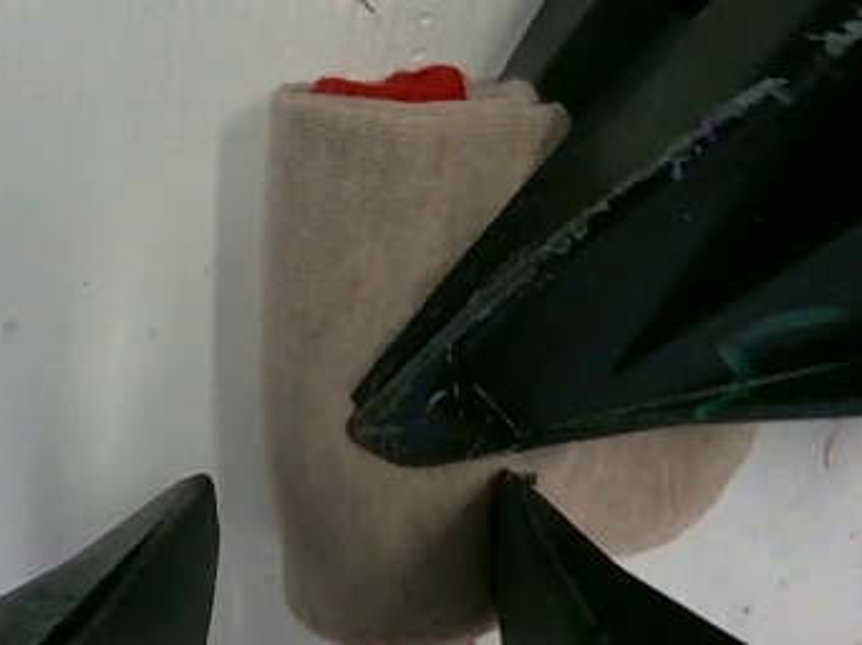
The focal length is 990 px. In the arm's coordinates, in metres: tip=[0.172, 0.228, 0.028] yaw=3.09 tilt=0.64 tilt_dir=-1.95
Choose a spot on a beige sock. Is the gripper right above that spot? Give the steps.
Beige sock: pixel (384, 187)
Spot straight below the gripper: (350, 500)
Offset right in the image ≈ 0.003 m
Offset up in the image ≈ 0.047 m
Image right, in the arm's axes = (cos(yaw), sin(yaw)) = (cos(3.09), sin(3.09)) = (-0.999, 0.052)
Image up, in the arm's axes = (-sin(yaw), cos(yaw)) = (-0.052, -0.999)
Move = offset right × image right + offset up × image up = 0.003 × (-0.999, 0.052) + 0.047 × (-0.052, -0.999) = (-0.005, -0.047) m
Goal = tip + move = (0.172, 0.228) + (-0.005, -0.047) = (0.167, 0.181) m
Distance to move = √((-0.005)² + (-0.047)²) = 0.047 m
Lined up (within 0.02 m)? 0.047 ≥ 0.02, so no
